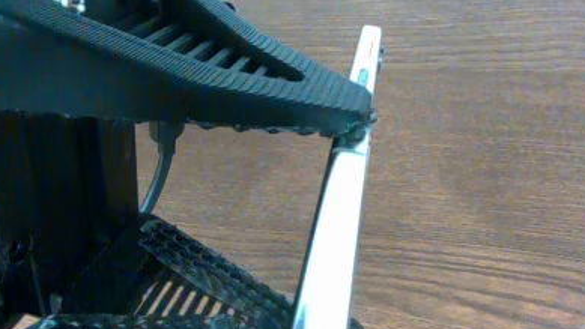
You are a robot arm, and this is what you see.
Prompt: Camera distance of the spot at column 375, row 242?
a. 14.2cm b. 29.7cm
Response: b.

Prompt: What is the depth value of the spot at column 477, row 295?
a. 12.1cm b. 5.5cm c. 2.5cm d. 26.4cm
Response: d.

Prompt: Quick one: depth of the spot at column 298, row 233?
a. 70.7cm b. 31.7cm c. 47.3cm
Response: b.

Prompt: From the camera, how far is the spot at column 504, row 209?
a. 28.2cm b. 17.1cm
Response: a.

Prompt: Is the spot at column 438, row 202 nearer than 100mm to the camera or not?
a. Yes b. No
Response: b.

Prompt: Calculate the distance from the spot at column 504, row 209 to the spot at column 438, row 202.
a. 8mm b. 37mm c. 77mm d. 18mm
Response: b.

